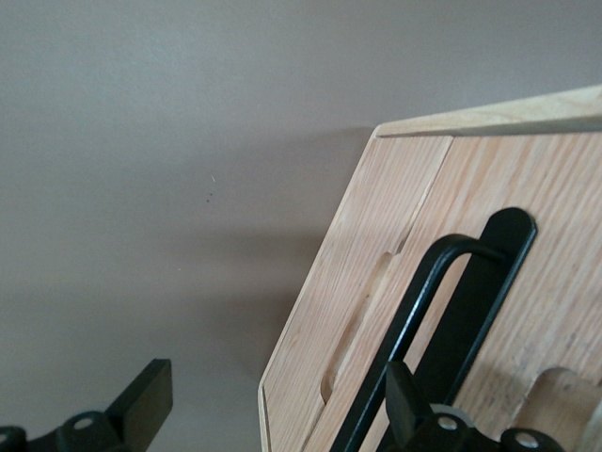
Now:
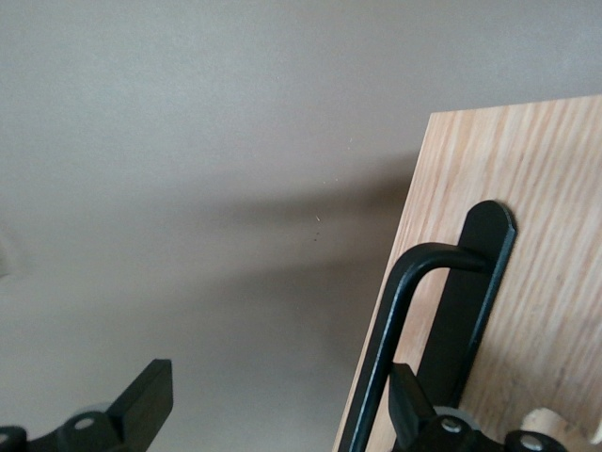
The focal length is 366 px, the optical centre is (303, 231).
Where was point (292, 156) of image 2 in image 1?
[189, 109]
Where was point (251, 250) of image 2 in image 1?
[132, 198]
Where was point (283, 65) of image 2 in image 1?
[193, 14]
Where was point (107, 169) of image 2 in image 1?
out of view
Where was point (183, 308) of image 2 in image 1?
[46, 249]
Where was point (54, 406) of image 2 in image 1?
out of view
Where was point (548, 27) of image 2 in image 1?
[455, 42]
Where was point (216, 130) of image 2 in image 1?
[111, 64]
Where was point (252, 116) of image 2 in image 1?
[153, 58]
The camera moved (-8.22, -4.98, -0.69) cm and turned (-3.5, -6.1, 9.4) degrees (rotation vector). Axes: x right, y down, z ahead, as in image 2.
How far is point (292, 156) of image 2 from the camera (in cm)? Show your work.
Match in image 1: (189, 109)
Lens distortion: small
Corrected for the turn = (189, 109) rotated by (3.5, 6.1, -9.4) degrees = (209, 105)
Parallax in x = 209 - 292 = -83 px
Pixels from centre = 209 - 303 = -94 px
Depth = (focal length * move right - pixels from centre * move ahead) / parallax = (366 * (-8.22) - (-94) * (-0.69)) / (-83) = (-3008.52 - 64.86) / (-83) = -3073.38 / (-83) = 37.0 cm
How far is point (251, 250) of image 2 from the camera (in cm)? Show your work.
Match in image 1: (132, 198)
Lens distortion: small
Corrected for the turn = (132, 198) rotated by (3.5, 6.1, -9.4) degrees = (172, 202)
Parallax in x = 172 - 251 = -79 px
Pixels from centre = 172 - 303 = -131 px
Depth = (focal length * move right - pixels from centre * move ahead) / parallax = (366 * (-8.22) - (-131) * (-0.69)) / (-79) = (-3008.52 - 90.39) / (-79) = -3098.91 / (-79) = 39.2 cm
